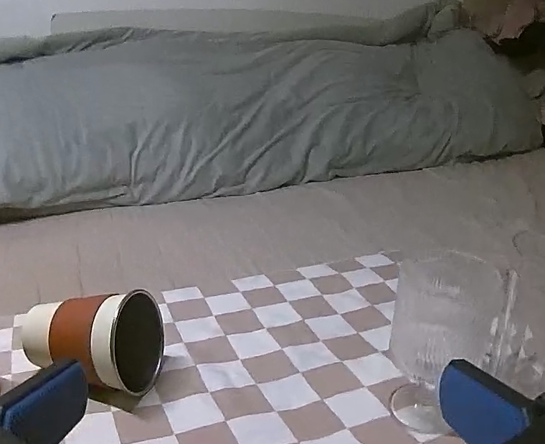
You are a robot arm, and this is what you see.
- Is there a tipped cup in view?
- yes
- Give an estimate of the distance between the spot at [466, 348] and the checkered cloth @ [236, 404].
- roughly 0.177 metres
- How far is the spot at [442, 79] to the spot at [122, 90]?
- roughly 0.922 metres
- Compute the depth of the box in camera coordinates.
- not in view
